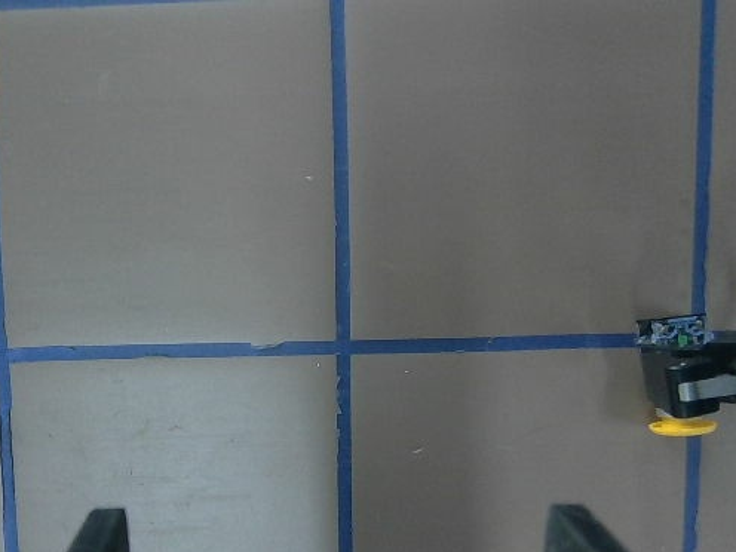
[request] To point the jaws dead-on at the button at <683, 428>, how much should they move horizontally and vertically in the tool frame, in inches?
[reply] It's 9.5 inches right and 2.8 inches down in the gripper's frame.
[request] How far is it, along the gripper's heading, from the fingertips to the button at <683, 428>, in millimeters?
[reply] That'd be 291 millimeters.
